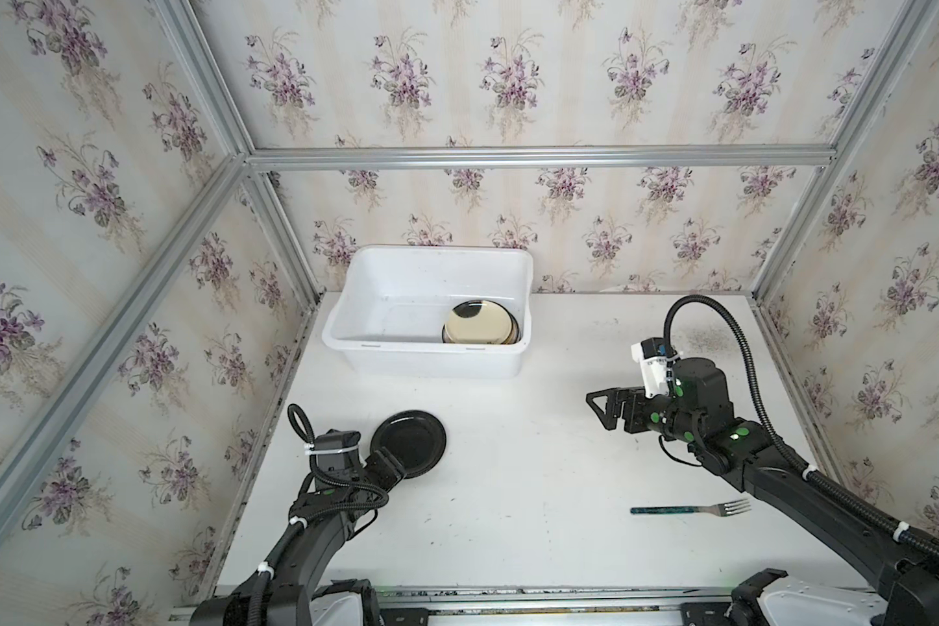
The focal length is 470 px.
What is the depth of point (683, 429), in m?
0.673
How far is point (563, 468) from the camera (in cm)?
93.2
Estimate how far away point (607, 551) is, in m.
0.832
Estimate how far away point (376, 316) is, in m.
1.193
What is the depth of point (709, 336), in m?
1.167
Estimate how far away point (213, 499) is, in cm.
87.3
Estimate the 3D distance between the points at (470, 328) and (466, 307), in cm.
5.4
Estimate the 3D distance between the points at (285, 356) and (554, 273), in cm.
70.2
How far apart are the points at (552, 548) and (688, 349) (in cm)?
57.1
